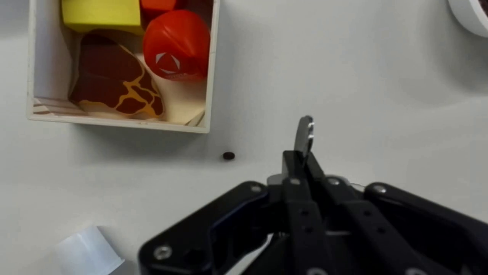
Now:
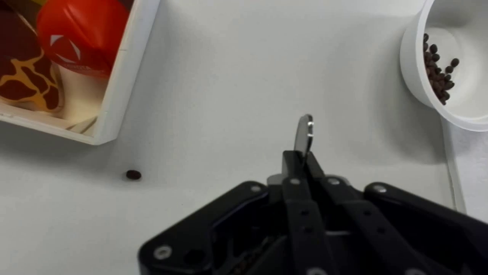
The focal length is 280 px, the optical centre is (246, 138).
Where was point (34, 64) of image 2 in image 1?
[139, 82]
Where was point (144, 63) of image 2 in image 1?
[217, 61]
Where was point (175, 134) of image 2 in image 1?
[254, 115]
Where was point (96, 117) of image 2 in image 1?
[204, 111]
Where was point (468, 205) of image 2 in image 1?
out of view
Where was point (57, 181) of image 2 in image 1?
[172, 171]
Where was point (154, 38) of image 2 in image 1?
[221, 37]
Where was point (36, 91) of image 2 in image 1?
[145, 103]
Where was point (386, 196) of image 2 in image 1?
on the gripper
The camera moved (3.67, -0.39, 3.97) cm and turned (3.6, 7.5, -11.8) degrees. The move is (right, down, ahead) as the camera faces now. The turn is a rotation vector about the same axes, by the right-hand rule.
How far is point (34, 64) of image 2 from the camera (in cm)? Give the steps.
In image 1: (139, 82)
Lens distortion: small
With the camera's turn undone = (139, 82) rotated by (-3.6, -7.5, 11.8) degrees = (109, 72)
Shift in x = 109 - 34 = 75 px
Pixels from centre = 109 - 246 = -137 px
Depth = (focal length * move right - pixels from centre * move ahead) / shift = (280 * 3.67 - (-137) * 3.97) / 75 = (1027.6 - (-543.89)) / 75 = 1571.49 / 75 = 21.0 cm
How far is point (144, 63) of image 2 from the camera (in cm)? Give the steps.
In image 1: (217, 61)
Lens distortion: small
With the camera's turn undone = (217, 61) rotated by (-3.6, -7.5, 11.8) degrees = (195, 70)
Shift in x = 195 - 144 = 51 px
Pixels from centre = 195 - 246 = -51 px
Depth = (focal length * move right - pixels from centre * move ahead) / shift = (280 * 3.67 - (-51) * 3.97) / 51 = (1027.6 - (-202.47)) / 51 = 1230.07 / 51 = 24.1 cm
